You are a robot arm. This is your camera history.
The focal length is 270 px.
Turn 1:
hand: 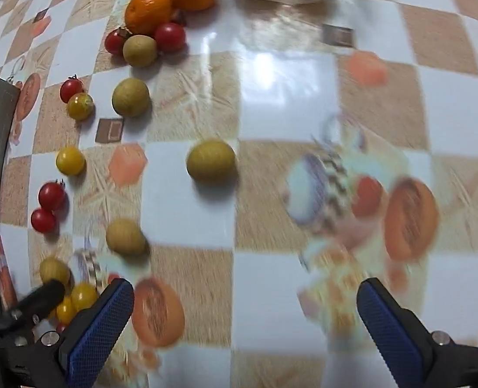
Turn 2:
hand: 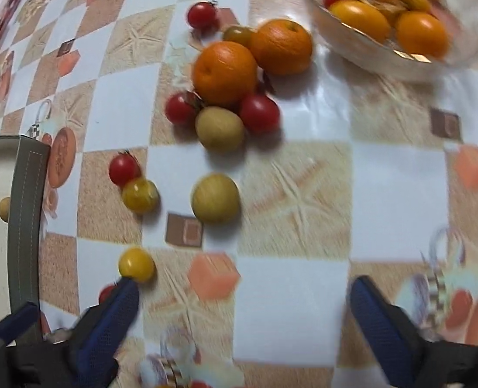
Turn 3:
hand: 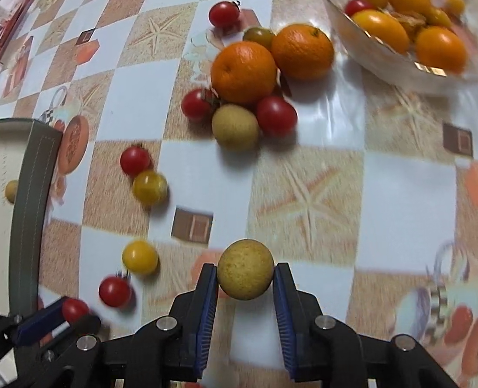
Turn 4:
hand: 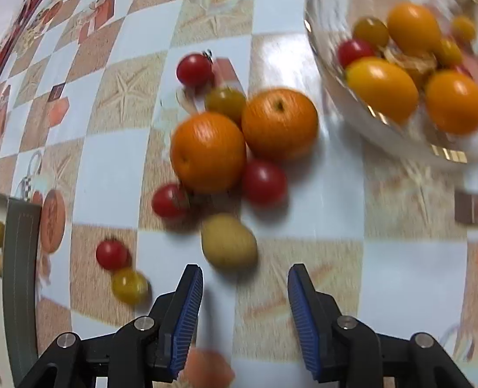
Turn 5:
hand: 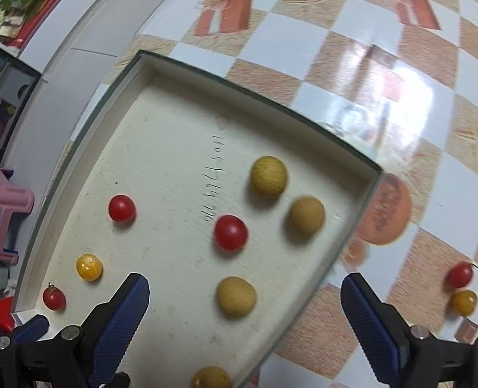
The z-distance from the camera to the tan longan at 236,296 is 15.5 centimetres.
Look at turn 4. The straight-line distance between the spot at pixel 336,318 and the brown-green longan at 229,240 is 5.6 centimetres.
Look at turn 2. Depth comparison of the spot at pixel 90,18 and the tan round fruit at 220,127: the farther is the spot at pixel 90,18.
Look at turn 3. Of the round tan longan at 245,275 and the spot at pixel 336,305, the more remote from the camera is the spot at pixel 336,305.
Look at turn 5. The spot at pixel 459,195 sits 15.7 centimetres from the camera.
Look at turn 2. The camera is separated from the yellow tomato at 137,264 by 14.4 centimetres.
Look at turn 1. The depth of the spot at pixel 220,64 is 16.6 centimetres.
